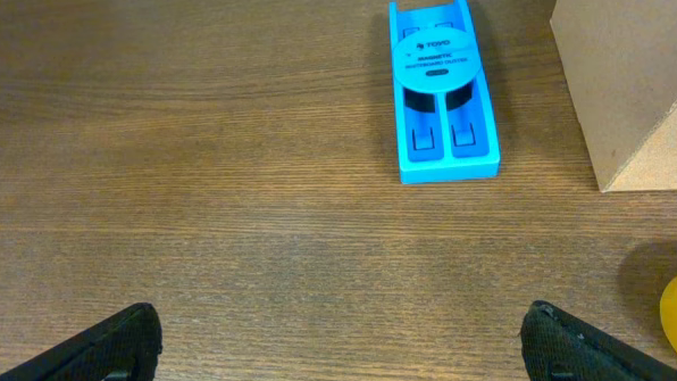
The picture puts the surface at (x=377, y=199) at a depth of 21.2 cm.
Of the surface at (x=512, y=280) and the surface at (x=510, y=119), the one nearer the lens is the surface at (x=512, y=280).
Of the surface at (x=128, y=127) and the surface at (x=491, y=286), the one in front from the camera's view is the surface at (x=491, y=286).
